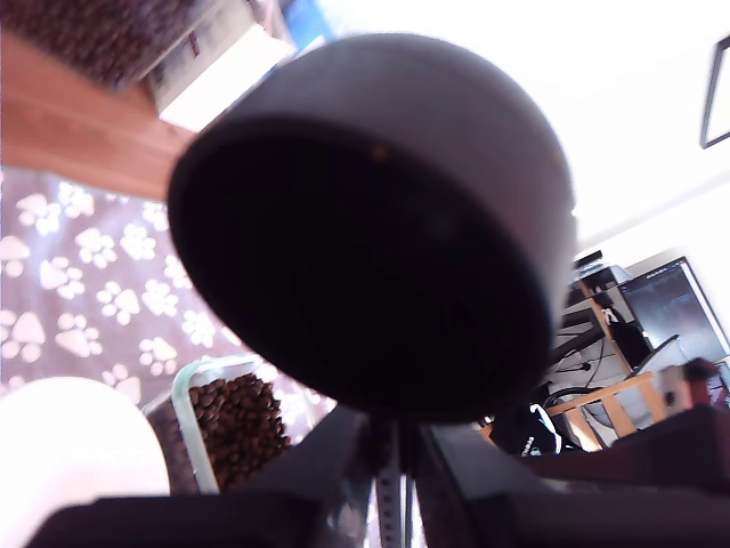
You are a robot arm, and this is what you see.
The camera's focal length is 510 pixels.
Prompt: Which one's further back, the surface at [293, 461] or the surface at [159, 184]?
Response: I think the surface at [159, 184].

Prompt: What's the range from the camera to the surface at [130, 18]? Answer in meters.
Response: 0.437 m.

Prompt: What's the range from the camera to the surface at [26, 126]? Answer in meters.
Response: It's 0.399 m away.

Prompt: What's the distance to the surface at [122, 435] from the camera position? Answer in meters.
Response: Its depth is about 0.278 m.

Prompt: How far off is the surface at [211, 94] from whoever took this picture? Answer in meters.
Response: It's 0.532 m away.

